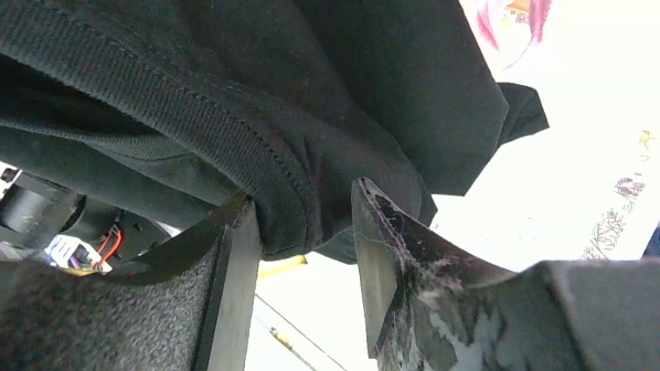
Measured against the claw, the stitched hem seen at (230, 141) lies left.
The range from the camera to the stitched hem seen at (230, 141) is 4 inches.
